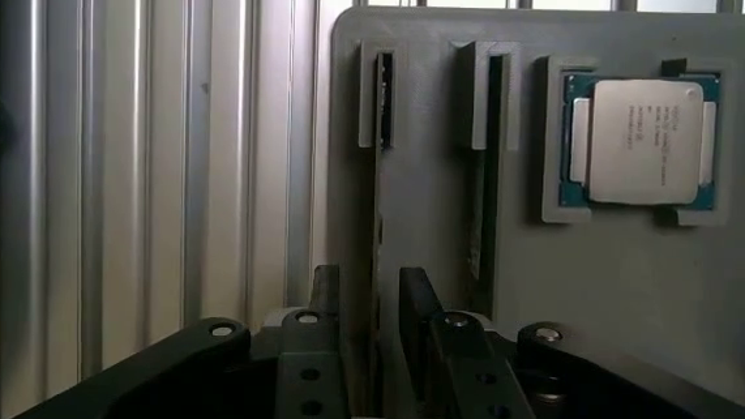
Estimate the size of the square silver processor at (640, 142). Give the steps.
True size ~ 4.3 cm
Edge pixels: (572, 142), (701, 142)
Size in the image = 701 - 572 = 129 px
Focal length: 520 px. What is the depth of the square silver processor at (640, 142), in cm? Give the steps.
Depth = focal length * true size / size in the image = 520 * 4.3 / 129 = 17.3 cm
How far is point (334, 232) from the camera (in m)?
0.194
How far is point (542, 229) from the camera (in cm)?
18.8
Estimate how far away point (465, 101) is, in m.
0.177
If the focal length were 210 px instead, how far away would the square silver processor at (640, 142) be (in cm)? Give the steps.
Depth = focal length * true size / size in the image = 210 * 4.3 / 129 = 7.0 cm
